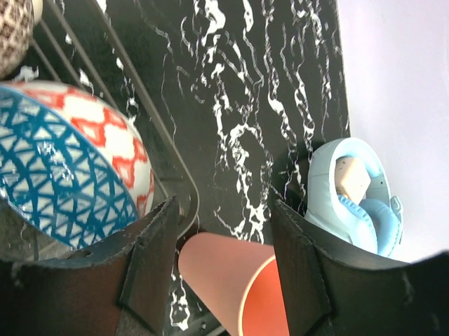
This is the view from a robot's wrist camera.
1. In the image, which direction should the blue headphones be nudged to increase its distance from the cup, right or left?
Right.
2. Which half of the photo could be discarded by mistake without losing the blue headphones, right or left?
Left.
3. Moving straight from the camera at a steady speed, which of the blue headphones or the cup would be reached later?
The blue headphones.
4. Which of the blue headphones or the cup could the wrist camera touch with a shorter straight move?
The cup.
